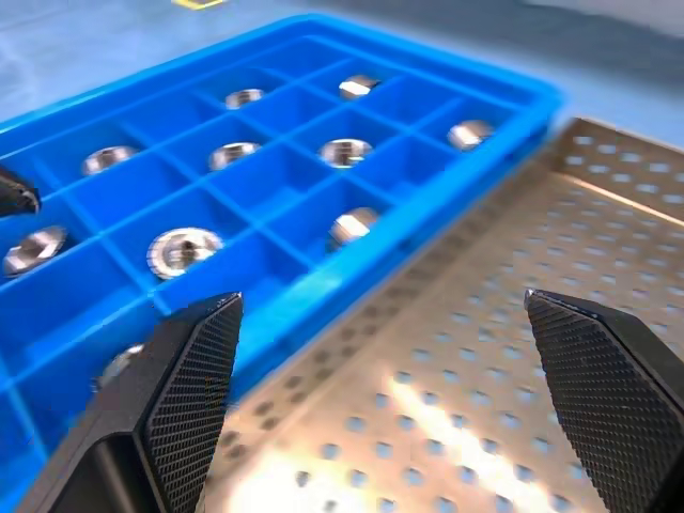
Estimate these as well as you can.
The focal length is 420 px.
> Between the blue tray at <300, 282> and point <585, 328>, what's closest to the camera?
Point <585, 328>, I think.
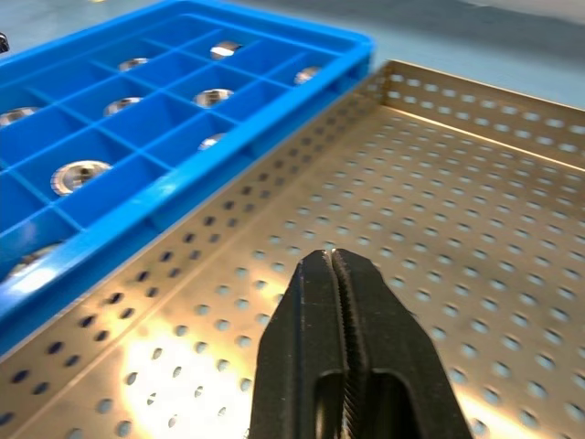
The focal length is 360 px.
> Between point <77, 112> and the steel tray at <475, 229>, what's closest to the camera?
The steel tray at <475, 229>, I think.
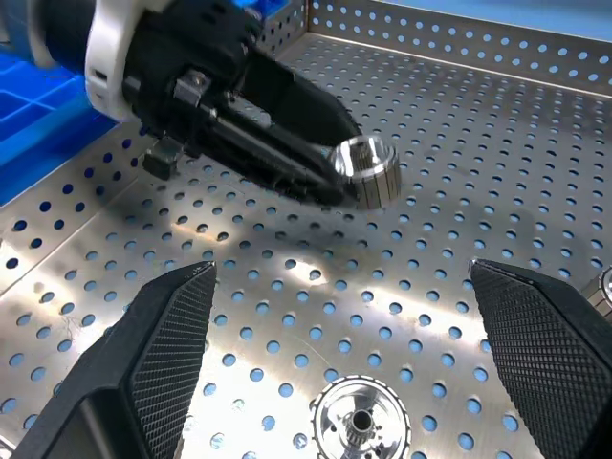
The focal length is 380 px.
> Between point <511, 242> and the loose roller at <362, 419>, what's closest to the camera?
The loose roller at <362, 419>, I think.
